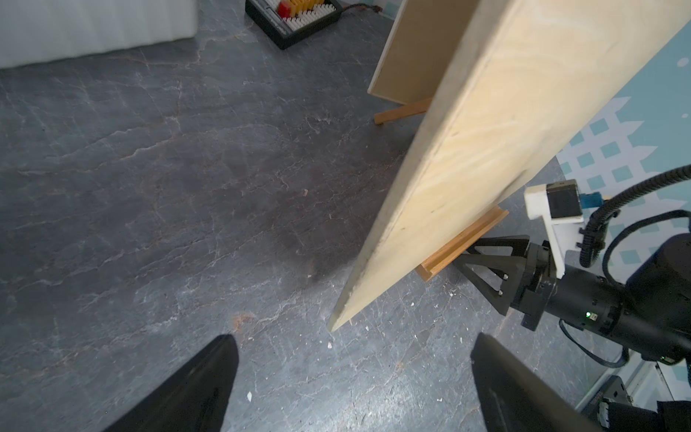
**Question:** Which one is less deep in the scene, the spot at pixel x=361, y=345 or the spot at pixel x=180, y=248?
**Answer:** spot at pixel x=180, y=248

**Question:** Is it the case that the spot at pixel x=134, y=70 is closer to the camera than the spot at pixel x=127, y=251?
**Answer:** No

**Question:** Can you tell how far the spot at pixel x=268, y=103 is from the camera in inches?
**Answer:** 11.9

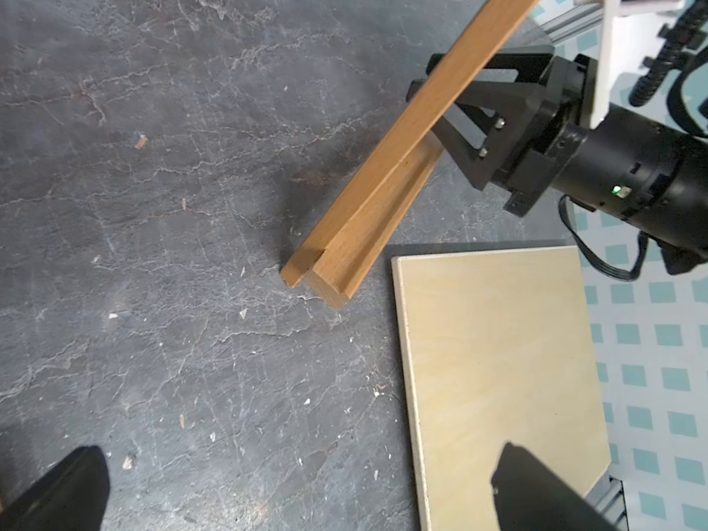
**Question:** Which one is less deep in the scene, the spot at pixel x=629, y=195 or the spot at pixel x=100, y=289?
**Answer:** spot at pixel x=100, y=289

**Question:** Is it the case that the spot at pixel x=284, y=128 is closer to the camera than the spot at pixel x=598, y=474?
**Answer:** Yes

**Question:** Can you tell how far the spot at pixel x=520, y=399 is from the camera in inches?
**Answer:** 19.1

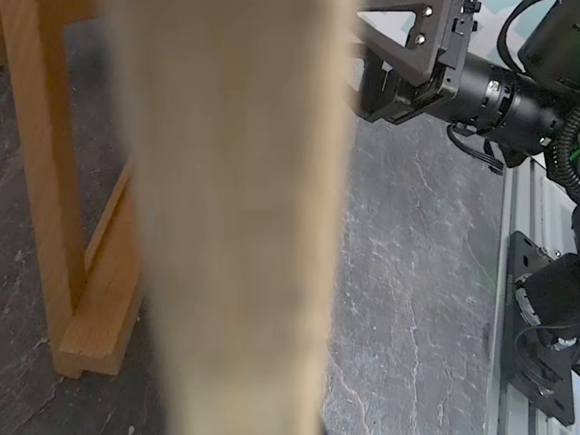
**Question:** Which one is less deep in the scene, the spot at pixel x=339, y=274 or the spot at pixel x=455, y=204?
**Answer:** spot at pixel x=339, y=274

**Question:** Is it the case that the spot at pixel x=576, y=129 is closer to the camera than the spot at pixel x=60, y=133?
**Answer:** No

**Question:** Can you tell how far the spot at pixel x=410, y=263 is from the camera in inches?
**Answer:** 17.9

